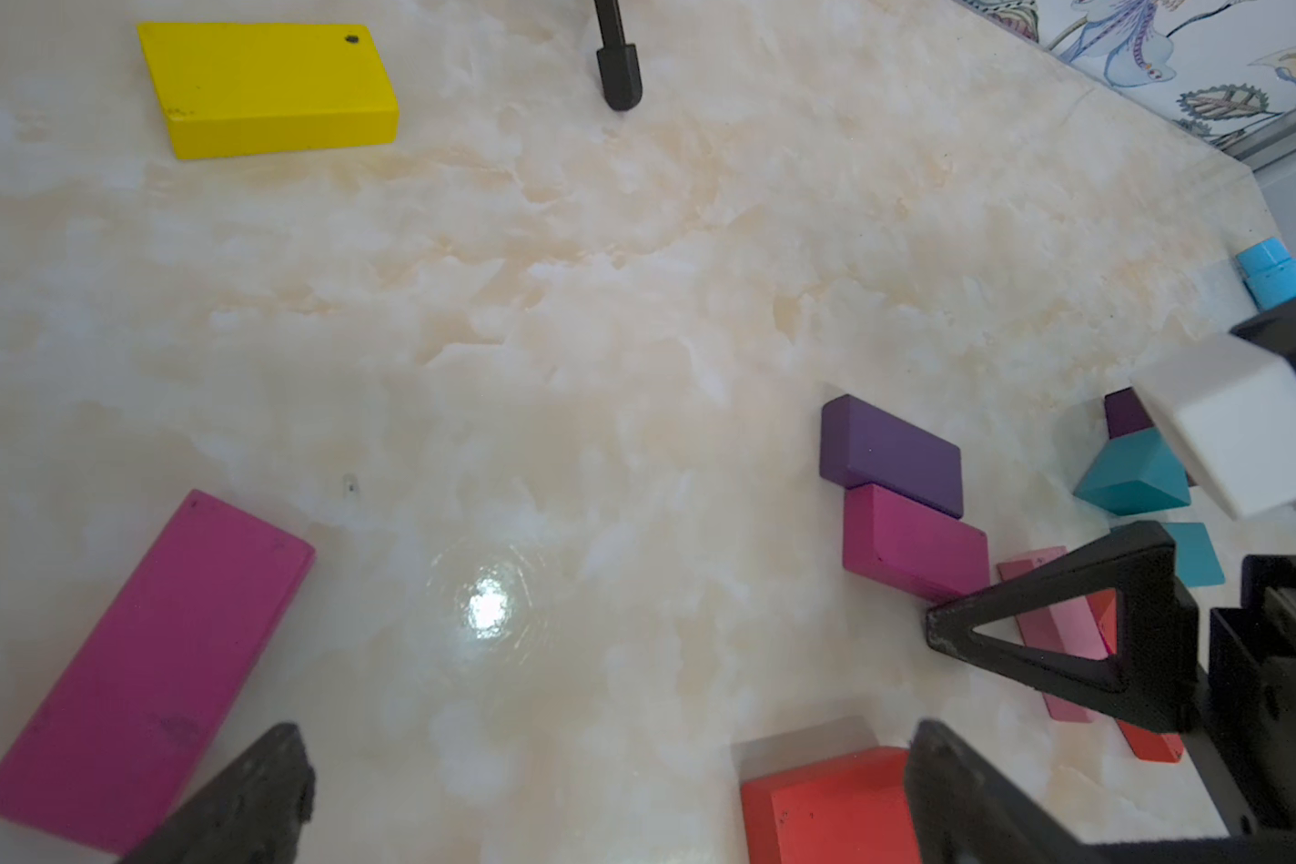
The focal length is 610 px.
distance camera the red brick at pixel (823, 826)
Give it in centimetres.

17.2

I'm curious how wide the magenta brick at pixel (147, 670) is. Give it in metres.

0.030

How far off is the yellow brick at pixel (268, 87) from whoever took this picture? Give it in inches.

6.6

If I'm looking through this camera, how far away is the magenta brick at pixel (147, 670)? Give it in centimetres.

12.3

